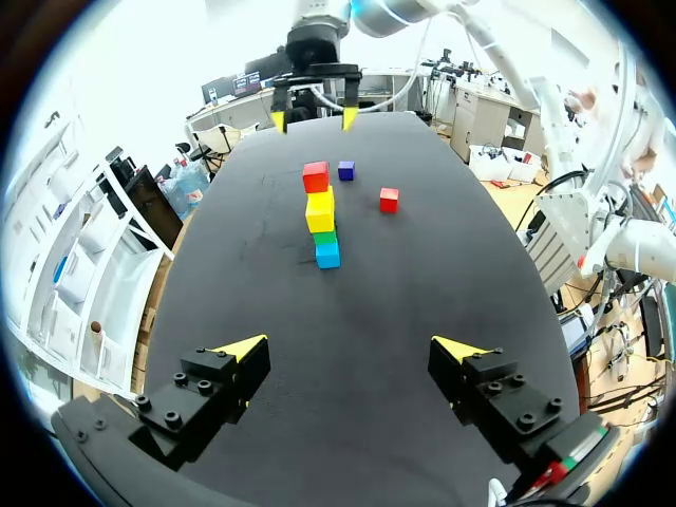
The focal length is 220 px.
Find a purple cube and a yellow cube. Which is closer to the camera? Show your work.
Purple cube: at (345, 168), depth: about 42.7 cm
Yellow cube: at (320, 208), depth: about 26.8 cm
Comparison: 26.8 < 42.7
Closer to the camera: yellow cube
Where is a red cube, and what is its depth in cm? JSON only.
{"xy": [315, 173], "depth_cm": 26.5}
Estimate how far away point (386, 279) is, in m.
0.30
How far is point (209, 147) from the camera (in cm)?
164.3
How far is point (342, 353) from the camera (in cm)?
25.1
